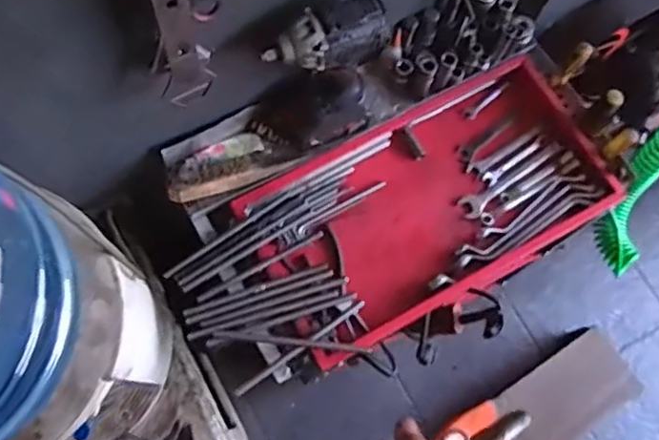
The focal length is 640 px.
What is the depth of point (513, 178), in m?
0.908
